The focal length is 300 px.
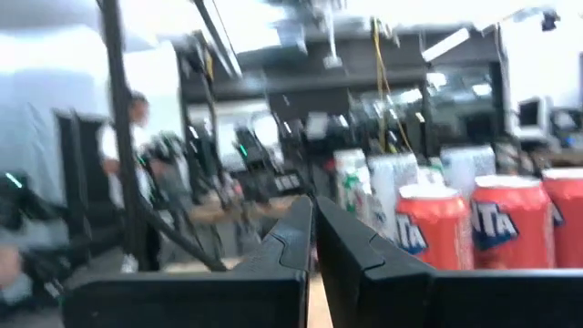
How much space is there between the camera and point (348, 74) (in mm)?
4111

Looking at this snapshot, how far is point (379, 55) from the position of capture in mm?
4076

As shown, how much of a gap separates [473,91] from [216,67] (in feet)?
11.403

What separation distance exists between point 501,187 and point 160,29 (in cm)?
406.0

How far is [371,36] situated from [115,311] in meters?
4.566

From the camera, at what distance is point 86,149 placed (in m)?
2.461

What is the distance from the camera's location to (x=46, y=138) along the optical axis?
323.1 centimetres

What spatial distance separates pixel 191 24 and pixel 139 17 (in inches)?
23.02

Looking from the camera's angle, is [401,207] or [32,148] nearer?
[401,207]

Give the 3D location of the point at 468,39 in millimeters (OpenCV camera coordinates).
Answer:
(2434, -1652, 3974)

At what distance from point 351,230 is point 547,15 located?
16.683ft

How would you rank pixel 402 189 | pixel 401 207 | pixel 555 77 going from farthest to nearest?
pixel 555 77
pixel 402 189
pixel 401 207

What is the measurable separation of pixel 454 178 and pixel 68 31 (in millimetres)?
4377

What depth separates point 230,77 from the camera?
3.942 metres

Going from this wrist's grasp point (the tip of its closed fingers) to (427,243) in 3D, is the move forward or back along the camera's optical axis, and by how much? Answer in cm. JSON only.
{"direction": "forward", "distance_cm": 16.8}

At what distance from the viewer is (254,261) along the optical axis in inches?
2.45

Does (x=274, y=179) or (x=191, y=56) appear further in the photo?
(x=191, y=56)

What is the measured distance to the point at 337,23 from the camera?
401.8 cm

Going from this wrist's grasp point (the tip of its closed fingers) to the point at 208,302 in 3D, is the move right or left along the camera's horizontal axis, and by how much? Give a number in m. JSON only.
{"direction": "left", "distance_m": 0.020}

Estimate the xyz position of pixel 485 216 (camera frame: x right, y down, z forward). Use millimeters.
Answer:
(196, 55, 293)

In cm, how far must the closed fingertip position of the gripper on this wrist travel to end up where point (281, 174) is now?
54.7

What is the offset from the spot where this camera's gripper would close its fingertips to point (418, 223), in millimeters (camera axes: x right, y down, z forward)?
(112, 41, 171)

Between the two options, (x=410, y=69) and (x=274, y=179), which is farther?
(x=410, y=69)

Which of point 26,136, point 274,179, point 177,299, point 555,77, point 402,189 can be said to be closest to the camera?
point 177,299

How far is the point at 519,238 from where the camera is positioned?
27.9 cm

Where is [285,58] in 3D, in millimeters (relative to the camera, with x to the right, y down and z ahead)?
(-54, -1431, 4124)

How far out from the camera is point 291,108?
4.111 metres
